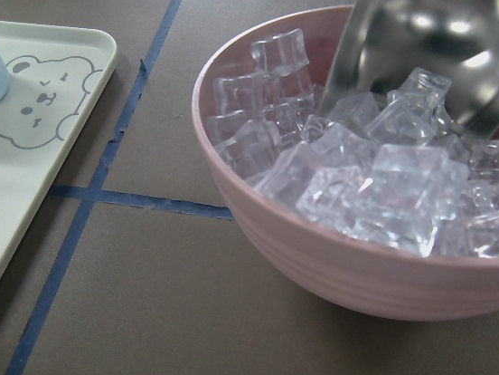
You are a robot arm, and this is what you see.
1. What's the depth of the ice seen at (280,55) in this frame? Tell me briefly.
About 22.8 cm from the camera.
2. Planning a pinch grasp on the ice seen at (280,55): how wide is it? Answer in a sentence.
That'd be about 2.1 cm.
